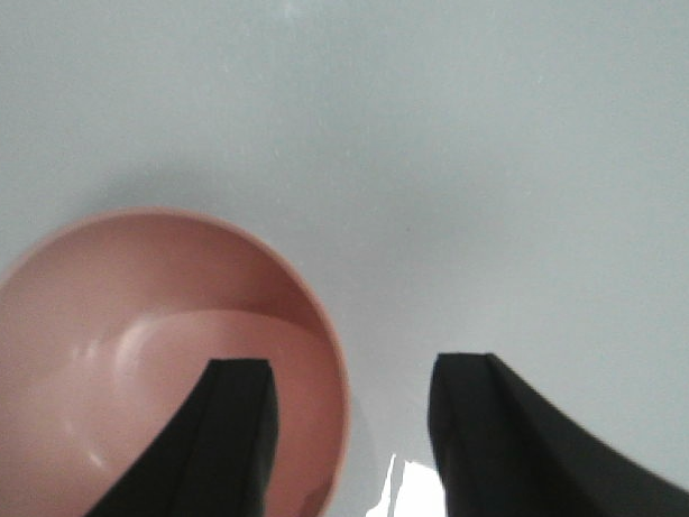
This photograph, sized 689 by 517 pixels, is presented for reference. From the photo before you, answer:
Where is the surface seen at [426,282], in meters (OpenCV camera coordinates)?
(0.036, 0.010, 0.238)

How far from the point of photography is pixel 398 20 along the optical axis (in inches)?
9.48

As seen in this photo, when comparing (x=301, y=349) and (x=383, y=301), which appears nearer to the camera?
(x=301, y=349)

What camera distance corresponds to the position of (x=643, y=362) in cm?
23.5

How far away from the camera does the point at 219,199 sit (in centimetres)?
24.1

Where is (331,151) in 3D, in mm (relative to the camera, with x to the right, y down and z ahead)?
(-6, -47, 241)

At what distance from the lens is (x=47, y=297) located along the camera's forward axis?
0.661 ft

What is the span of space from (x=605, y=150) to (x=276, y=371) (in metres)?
0.167

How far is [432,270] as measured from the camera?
0.238 meters

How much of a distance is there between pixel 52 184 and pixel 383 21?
0.162 metres

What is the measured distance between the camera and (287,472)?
21.5 cm

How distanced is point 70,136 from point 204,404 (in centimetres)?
19.4

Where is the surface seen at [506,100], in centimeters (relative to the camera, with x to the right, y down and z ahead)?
(7.0, -6.8, 23.9)

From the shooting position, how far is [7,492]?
19.5cm

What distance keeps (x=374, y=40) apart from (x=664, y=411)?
0.199 m

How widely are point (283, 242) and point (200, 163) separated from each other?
0.051 meters

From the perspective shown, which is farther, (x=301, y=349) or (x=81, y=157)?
(x=81, y=157)

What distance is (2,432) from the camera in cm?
20.2

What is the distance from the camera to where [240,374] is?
10.3cm

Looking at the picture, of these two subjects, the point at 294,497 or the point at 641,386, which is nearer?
the point at 294,497

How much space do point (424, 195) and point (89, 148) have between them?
0.149 m
